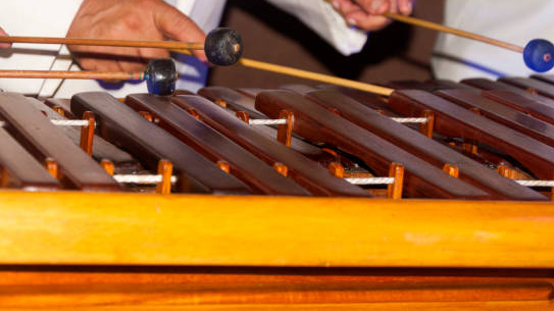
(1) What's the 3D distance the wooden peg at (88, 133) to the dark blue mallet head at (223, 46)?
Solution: Approx. 0.17 m.
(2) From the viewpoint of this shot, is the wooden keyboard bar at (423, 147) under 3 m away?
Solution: Yes.
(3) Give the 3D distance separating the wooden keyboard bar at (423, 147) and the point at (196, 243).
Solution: Approx. 0.28 m.
